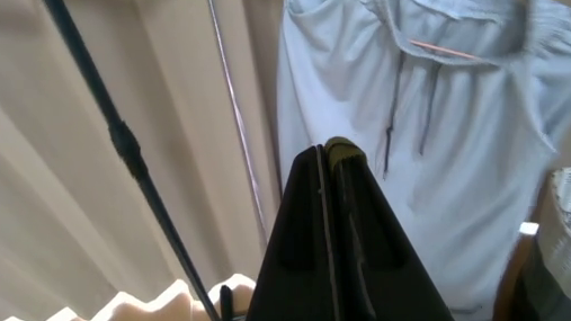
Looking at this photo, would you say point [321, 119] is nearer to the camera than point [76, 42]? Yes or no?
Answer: no
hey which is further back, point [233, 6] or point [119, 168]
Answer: point [119, 168]
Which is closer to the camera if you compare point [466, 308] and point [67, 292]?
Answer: point [466, 308]
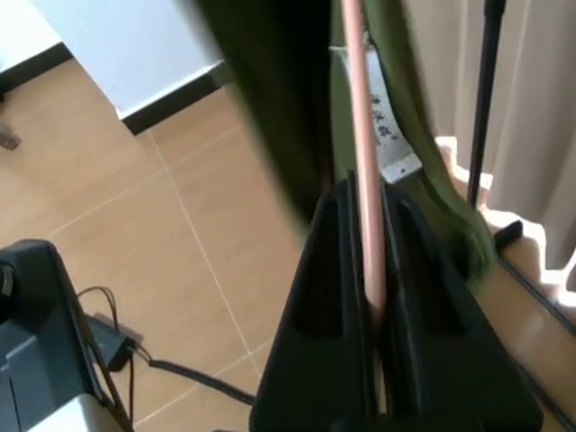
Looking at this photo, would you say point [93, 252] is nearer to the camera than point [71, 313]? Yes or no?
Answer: no
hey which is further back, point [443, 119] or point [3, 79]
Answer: point [3, 79]
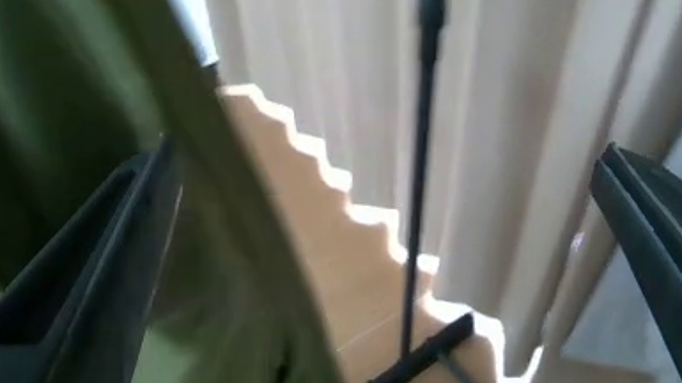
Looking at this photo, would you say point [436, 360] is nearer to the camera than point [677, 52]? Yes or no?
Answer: no
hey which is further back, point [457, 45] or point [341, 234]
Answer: point [341, 234]
